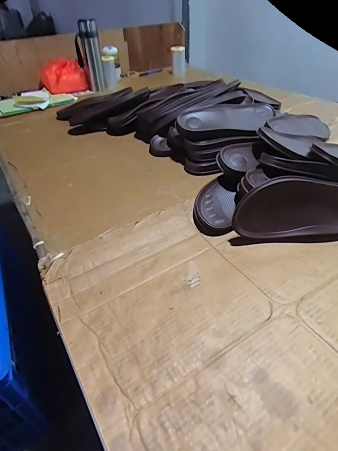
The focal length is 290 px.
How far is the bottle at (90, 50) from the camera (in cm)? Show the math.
Opposite edges: (83, 18), (94, 91)
True span ≈ 27.9 cm
Apparent span = √((94 − 83)² + (91 − 18)²) = 74 px
Distance from the camera = focal length × true span ÷ apparent span = 290 × 27.9 ÷ 74 = 109.3 cm
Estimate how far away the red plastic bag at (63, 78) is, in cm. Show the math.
Opposite edges: (39, 77), (85, 77)
True span ≈ 18.5 cm
Apparent span = 85 − 39 = 46 px
Distance from the camera = focal length × true span ÷ apparent span = 290 × 18.5 ÷ 46 = 116.6 cm
